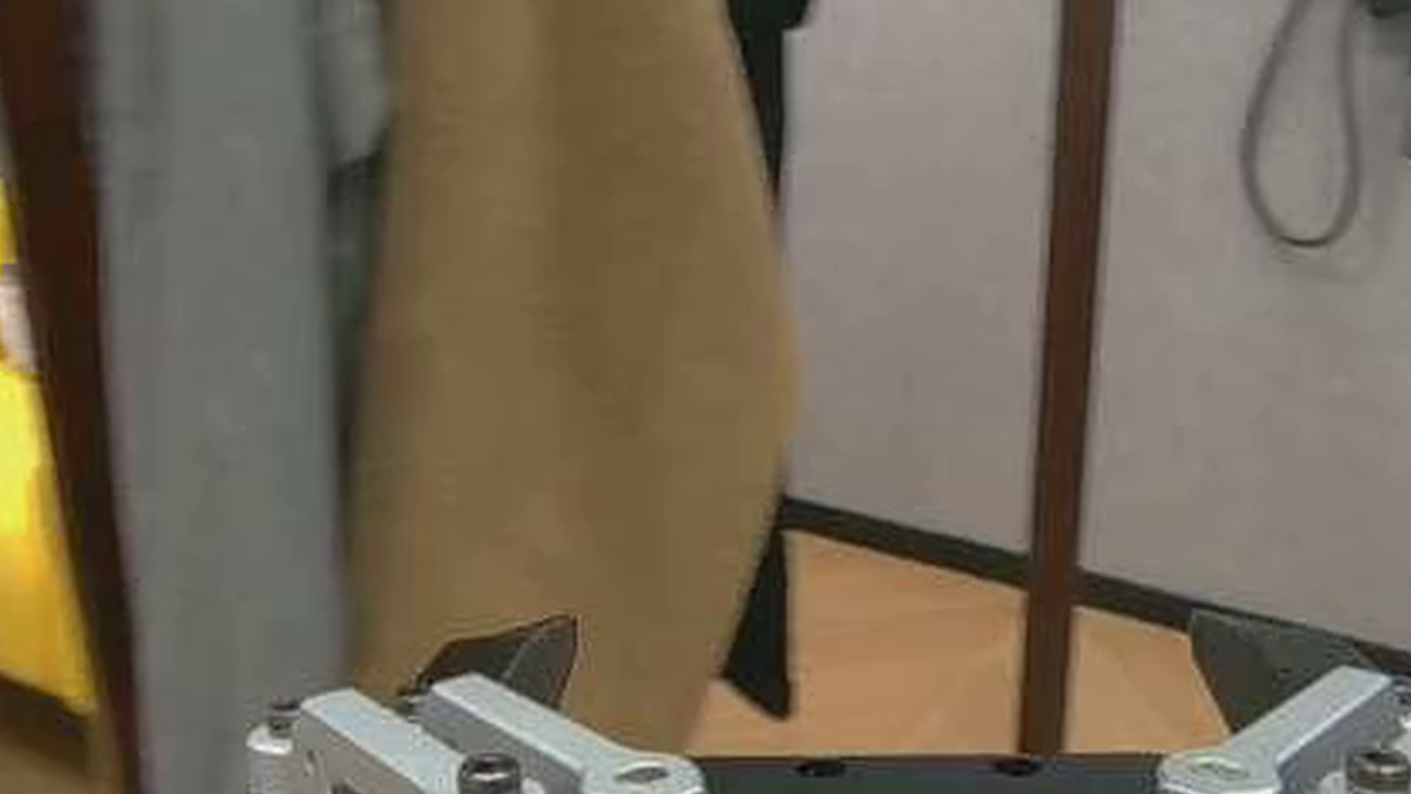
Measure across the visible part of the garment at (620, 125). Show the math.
Real size ≈ 12.5 cm
Endpoints: (398, 127), (753, 124)
Apparent size = √((753 − 398)² + (127 − 124)²) = 355 px
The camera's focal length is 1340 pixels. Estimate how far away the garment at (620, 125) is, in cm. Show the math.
Depth = focal length × real size / apparent size = 1340 × 12.5 / 355 = 47.2 cm
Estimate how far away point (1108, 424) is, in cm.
194.0
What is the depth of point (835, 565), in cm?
216.0
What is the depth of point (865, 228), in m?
2.08
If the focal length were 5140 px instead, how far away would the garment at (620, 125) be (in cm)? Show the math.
Depth = focal length × real size / apparent size = 5140 × 12.5 / 355 = 181.0 cm
